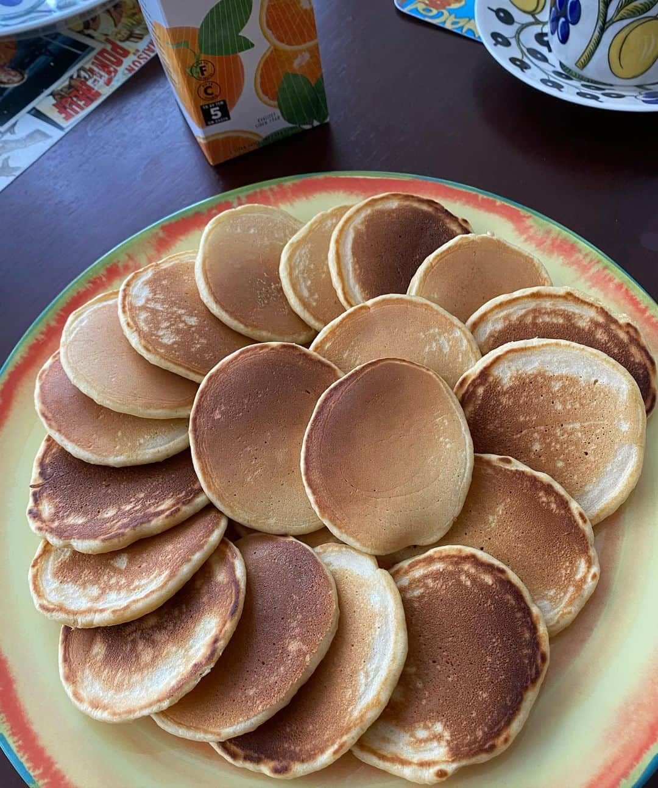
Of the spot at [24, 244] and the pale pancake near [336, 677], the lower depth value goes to the pale pancake near [336, 677].
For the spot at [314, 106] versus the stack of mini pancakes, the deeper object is the spot at [314, 106].
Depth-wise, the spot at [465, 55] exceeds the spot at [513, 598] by 8.8 inches.
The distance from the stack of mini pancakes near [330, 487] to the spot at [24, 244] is 10.2 inches.
